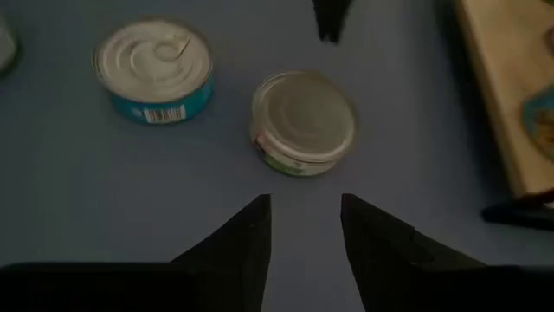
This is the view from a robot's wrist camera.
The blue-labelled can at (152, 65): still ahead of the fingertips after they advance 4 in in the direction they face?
Yep.
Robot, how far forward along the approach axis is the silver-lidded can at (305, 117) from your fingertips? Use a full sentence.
Depth-wise, along the approach, the silver-lidded can at (305, 117) lies in front of the fingers by 5 in.
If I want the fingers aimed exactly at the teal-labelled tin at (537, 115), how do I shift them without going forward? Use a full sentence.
To face the teal-labelled tin at (537, 115) head-on, the hand should translate 8 in to the right and 0 in up.
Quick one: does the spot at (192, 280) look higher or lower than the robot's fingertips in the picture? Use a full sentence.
The spot at (192, 280) is lower in the picture.
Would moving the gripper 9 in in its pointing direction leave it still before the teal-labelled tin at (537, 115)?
Nope.
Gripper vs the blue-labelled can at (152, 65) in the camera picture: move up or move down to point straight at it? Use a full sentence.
For pointing at the blue-labelled can at (152, 65), the required shift in the wrist image is up.
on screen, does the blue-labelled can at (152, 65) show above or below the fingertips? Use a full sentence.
In the frame, the blue-labelled can at (152, 65) is above the fingertips.
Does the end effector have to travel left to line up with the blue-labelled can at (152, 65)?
Yep.
